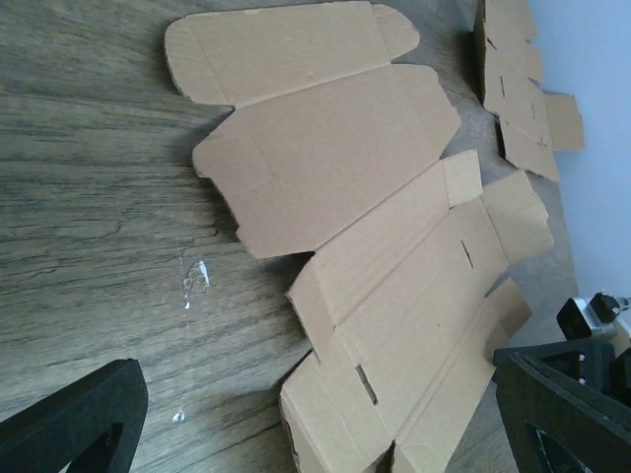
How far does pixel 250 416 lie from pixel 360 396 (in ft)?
0.256

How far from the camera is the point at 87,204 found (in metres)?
0.153

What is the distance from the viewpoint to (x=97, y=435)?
75 millimetres

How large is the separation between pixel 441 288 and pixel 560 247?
1.161 feet

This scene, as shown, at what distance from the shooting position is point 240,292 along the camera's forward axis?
0.195 metres

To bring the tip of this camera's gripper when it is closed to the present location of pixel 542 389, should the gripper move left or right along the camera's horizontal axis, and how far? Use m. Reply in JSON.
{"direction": "right", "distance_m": 0.044}

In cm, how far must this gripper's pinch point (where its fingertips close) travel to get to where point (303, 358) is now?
12.5

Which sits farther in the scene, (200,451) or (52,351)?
(200,451)

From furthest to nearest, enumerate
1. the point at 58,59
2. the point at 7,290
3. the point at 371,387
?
the point at 371,387
the point at 58,59
the point at 7,290

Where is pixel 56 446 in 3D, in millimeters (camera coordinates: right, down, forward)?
(-45, 35, 65)

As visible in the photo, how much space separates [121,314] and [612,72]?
2.452 ft

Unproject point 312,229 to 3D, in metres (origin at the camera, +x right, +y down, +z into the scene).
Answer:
(-0.004, -0.006, 0.220)

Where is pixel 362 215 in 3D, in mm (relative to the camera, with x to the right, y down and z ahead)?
(28, -16, 254)

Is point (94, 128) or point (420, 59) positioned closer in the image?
point (94, 128)

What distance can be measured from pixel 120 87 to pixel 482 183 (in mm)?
356

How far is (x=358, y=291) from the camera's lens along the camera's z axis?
250 mm

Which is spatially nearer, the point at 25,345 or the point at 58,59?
the point at 25,345

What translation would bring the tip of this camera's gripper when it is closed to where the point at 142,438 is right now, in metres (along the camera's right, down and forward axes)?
(-0.072, 0.045, 0.059)

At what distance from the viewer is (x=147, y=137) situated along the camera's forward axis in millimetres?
174

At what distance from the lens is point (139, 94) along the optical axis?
0.174 m

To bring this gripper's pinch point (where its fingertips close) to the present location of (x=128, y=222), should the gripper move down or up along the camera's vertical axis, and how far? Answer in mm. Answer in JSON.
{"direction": "up", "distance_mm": 42}

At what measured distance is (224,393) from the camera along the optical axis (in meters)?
0.181

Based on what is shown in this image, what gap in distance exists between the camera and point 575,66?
625mm

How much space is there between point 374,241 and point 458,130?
0.200 meters

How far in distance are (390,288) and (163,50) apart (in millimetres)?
199

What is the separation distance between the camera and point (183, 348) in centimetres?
17.1

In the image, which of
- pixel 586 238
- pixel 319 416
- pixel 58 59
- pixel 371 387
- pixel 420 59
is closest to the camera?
pixel 58 59
